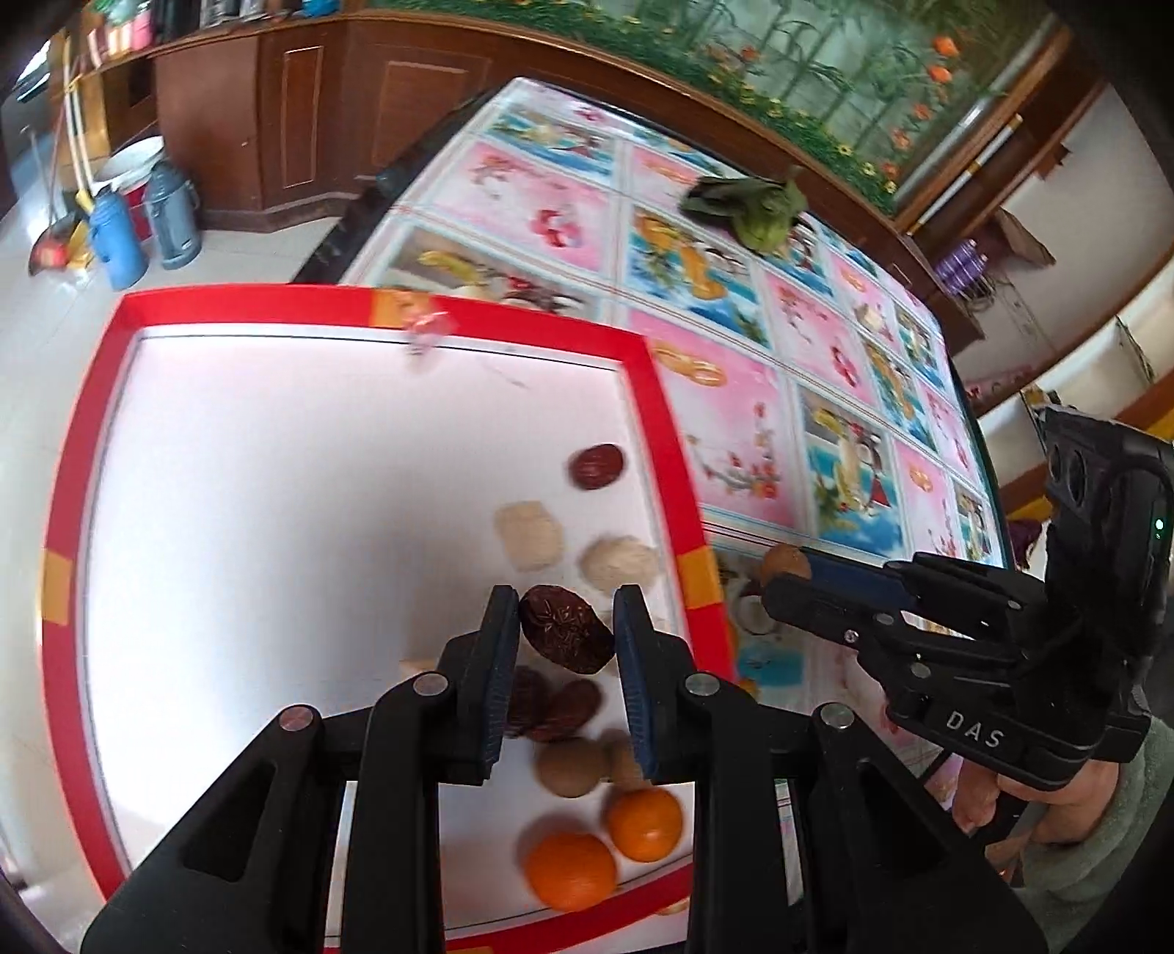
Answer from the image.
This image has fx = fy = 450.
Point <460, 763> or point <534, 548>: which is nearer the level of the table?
It's point <534, 548>.
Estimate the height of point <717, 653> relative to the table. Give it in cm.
Its height is 1.9 centimetres.
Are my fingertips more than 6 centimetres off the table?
no
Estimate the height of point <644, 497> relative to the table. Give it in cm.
Its height is 0.0 centimetres.
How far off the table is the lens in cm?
The camera is at 16.6 centimetres.
